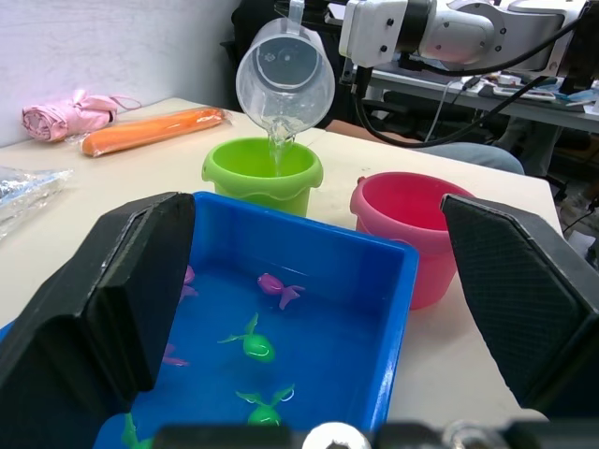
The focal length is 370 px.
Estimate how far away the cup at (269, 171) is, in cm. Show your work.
True size ≈ 11.0 cm
Edge pixels: (206, 155), (319, 184)
Size in the image = √((319 − 206)² + (184 − 155)²) = 117 px
Depth = focal length × true size ÷ size in the image = 370 × 11.0 ÷ 117 = 34.8 cm
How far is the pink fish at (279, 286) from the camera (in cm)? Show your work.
True size ≈ 3.3 cm
Edge pixels: (266, 273), (292, 299)
Size in the image = √((292 − 266)² + (299 − 273)²) = 37 px
Depth = focal length × true size ÷ size in the image = 370 × 3.3 ÷ 37 = 33.0 cm
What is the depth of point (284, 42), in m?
0.34
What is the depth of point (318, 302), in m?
0.31
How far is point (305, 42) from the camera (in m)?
0.32
